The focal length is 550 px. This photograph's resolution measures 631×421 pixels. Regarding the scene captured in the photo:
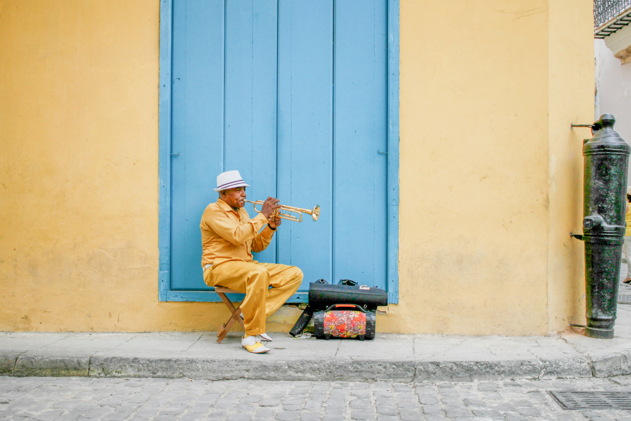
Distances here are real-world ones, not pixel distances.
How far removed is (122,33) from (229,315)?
278 centimetres

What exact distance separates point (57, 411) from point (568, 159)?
14.8ft

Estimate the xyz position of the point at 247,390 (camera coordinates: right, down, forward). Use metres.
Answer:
(-0.48, 1.26, 3.88)

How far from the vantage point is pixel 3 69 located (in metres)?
5.20

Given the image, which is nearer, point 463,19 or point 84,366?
point 84,366

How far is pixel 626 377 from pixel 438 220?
6.31 ft

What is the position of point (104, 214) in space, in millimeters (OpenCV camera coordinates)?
(-1939, 40, 5125)

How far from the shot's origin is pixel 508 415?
3.32 meters

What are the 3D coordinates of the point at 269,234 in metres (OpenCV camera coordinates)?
(-0.40, 0.21, 4.91)

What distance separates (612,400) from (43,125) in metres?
5.18

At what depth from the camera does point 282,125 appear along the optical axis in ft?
16.8

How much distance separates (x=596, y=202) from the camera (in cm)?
464

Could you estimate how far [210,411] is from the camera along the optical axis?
3.42m

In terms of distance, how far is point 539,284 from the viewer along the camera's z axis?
4.89 metres

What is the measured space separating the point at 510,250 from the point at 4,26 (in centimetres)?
510

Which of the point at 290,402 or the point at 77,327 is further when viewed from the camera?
the point at 77,327

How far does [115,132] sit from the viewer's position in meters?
5.12

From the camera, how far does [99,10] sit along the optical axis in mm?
5143

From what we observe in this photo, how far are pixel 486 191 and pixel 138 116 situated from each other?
3.25 metres

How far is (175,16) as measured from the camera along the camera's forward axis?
516 cm
